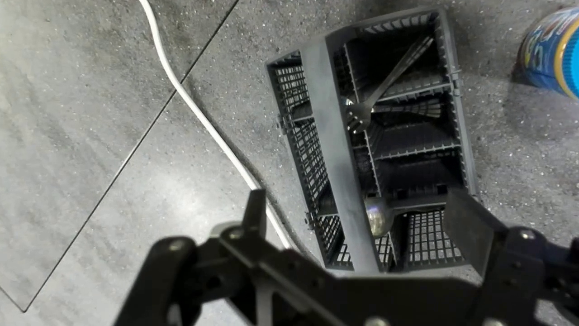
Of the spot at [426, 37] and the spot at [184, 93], the spot at [426, 37] is higher.
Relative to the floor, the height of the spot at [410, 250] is 0.10 metres.
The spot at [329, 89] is 0.22 metres above the floor.
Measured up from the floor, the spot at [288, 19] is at 0.00 metres.
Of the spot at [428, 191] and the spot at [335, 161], the spot at [335, 161] is higher.
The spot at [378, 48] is 0.05 metres above the floor.
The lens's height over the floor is 0.40 metres.
